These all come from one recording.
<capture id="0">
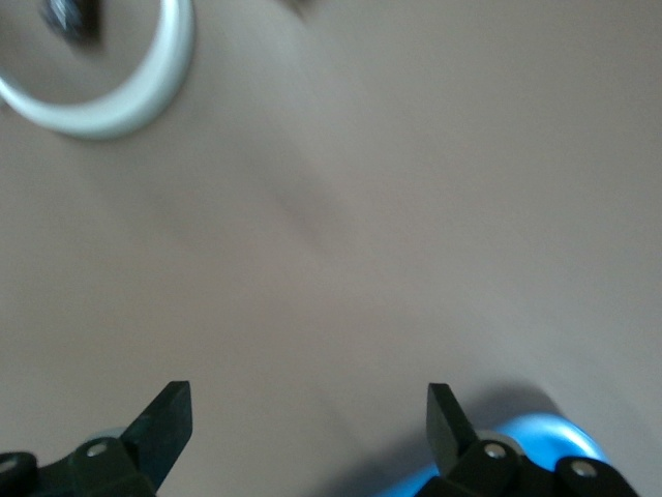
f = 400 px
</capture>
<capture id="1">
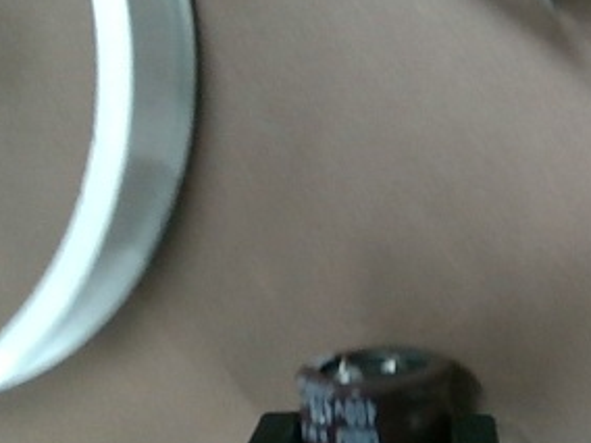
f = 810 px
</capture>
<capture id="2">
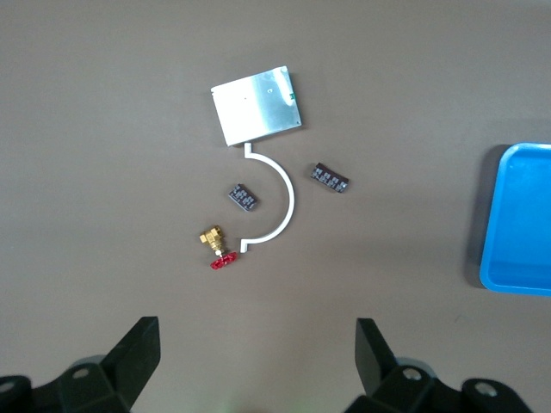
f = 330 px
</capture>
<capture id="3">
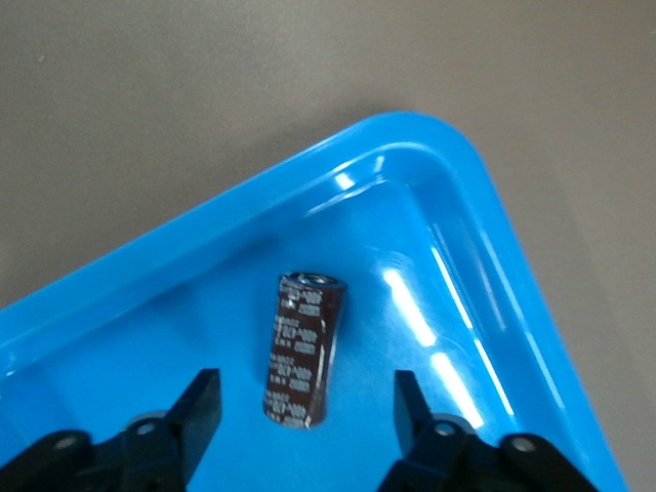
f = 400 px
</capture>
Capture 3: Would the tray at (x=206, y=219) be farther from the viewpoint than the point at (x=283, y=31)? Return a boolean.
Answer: False
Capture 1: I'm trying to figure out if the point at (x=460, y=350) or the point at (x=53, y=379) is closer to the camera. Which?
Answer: The point at (x=460, y=350).
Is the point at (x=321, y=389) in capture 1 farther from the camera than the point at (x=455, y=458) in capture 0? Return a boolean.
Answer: True
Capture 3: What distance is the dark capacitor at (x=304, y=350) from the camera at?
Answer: 15.8 cm.
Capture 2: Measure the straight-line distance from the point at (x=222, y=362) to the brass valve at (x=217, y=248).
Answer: 25.1 cm.
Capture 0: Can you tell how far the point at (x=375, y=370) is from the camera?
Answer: 31.2 cm.
